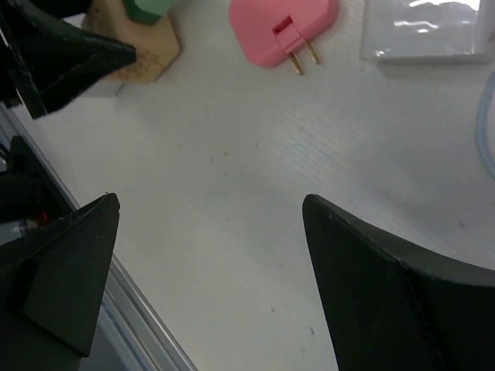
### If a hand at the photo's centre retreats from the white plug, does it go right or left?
Left

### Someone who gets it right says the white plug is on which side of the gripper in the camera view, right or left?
Right

